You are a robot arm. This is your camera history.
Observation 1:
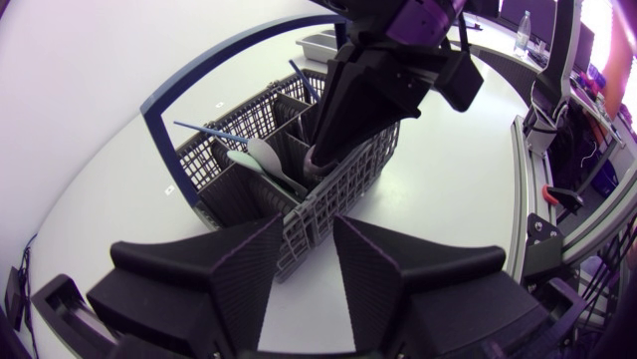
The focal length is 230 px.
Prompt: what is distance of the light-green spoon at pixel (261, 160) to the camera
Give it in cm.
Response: 18.4 cm.

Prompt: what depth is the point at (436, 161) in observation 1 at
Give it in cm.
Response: 31.9 cm.

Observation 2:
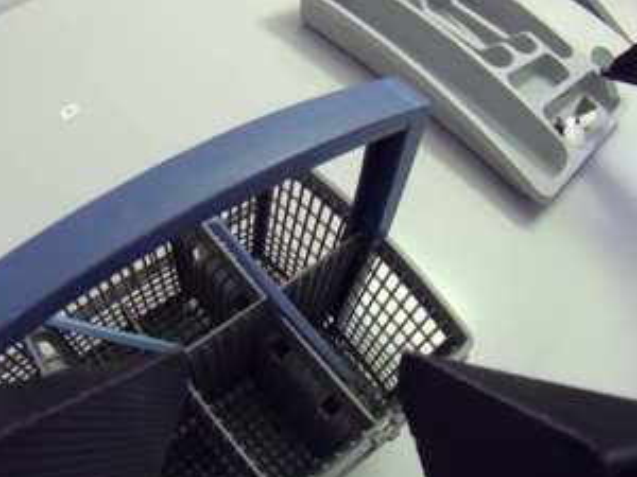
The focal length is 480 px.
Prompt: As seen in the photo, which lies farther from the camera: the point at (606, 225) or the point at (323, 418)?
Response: The point at (606, 225).

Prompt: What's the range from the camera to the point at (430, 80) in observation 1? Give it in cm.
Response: 9.4 cm.

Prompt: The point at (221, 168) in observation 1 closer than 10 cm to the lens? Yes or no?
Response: No.

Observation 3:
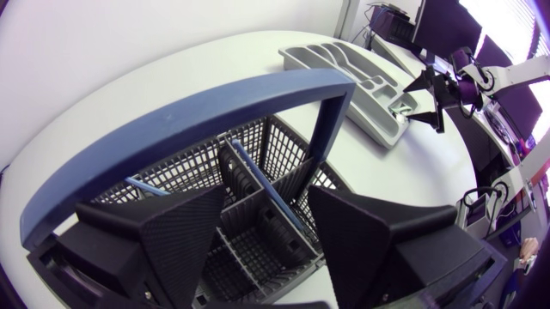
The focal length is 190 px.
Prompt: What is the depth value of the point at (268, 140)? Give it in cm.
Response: 23.5 cm.

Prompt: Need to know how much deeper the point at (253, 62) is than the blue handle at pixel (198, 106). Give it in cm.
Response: 45.9 cm.

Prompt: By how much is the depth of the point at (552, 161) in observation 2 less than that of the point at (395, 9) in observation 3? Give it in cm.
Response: 38.4 cm.

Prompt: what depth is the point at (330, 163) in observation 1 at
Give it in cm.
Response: 17.8 cm.

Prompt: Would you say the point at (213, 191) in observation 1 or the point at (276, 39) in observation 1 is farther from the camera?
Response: The point at (276, 39) in observation 1.

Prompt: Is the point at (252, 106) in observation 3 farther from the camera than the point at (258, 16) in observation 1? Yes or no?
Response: No.

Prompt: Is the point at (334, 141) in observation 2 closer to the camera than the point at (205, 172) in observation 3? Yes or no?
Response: Yes.

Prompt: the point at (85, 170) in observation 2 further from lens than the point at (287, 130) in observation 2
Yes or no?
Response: Yes.

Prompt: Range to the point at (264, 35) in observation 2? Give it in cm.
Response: 49.9 cm.

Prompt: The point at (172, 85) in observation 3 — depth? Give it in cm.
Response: 42.4 cm.

